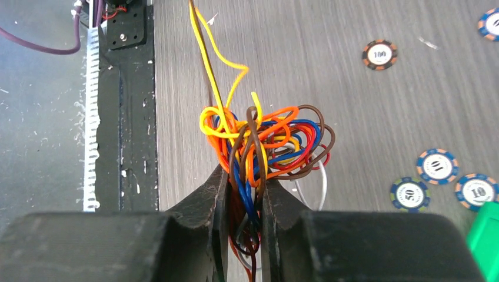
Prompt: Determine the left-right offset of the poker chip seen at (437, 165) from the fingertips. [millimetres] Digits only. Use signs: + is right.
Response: 211

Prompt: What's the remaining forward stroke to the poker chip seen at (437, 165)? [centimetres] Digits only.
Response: 7.7

